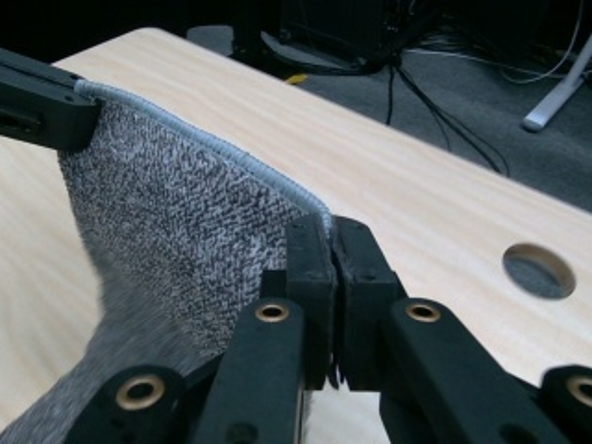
1. Does the camera see point (274, 98) from a shorter distance than point (452, 278)?
no
2. What's the z-distance of point (87, 317) from the camera? Reply in plain English.
It's about 26.1 centimeters away.
3. Depth estimate for point (335, 110), please. Reply in plain English.
The depth is 42.4 centimeters.
4. If I'm looking through this camera, how far away is point (498, 126)? Reply in plain English.
Depth: 151.4 centimeters.
5. distance camera point (300, 76)
Reply in plain English.
Depth: 171.9 centimeters.
6. how far away is point (73, 402) from the camera in this shot
Reply in plain English.
The camera is 22.2 centimeters from point (73, 402).
7. need distance point (498, 126) to point (87, 317)
Reply in plain English.
Somewhere around 159.7 centimeters.
